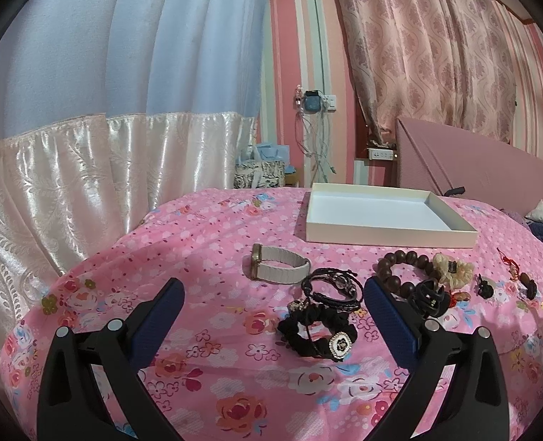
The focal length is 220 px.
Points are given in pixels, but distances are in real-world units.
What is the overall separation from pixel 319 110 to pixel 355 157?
1.091 feet

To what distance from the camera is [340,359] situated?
0.150m

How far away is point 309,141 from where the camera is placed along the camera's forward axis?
1154 millimetres

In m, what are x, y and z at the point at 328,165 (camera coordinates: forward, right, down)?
(1.181, 0.319, -0.309)

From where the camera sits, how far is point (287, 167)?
3.674 feet

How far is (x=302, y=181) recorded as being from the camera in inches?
49.15

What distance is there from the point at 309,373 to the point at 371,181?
1.222 m

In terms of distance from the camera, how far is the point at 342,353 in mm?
151

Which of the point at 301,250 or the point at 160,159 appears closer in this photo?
the point at 301,250

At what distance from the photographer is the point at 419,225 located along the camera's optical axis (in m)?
0.369

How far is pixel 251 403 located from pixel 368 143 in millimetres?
1253

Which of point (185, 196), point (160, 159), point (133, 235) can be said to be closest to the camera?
point (133, 235)

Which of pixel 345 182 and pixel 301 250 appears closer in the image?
pixel 301 250

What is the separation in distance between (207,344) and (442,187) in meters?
1.323

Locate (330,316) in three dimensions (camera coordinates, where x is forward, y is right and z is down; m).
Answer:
(0.186, 0.056, 0.090)

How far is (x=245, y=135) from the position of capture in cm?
114.3

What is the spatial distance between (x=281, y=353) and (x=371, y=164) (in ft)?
3.941

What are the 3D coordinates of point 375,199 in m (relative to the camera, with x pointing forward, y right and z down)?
(0.505, 0.261, -0.051)

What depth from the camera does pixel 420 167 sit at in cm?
95.7

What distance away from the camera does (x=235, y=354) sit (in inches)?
6.35

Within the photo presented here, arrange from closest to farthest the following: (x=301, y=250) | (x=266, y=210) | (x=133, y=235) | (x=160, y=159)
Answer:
(x=301, y=250)
(x=133, y=235)
(x=266, y=210)
(x=160, y=159)

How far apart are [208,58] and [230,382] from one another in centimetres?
76.8

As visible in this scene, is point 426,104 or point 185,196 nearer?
point 185,196
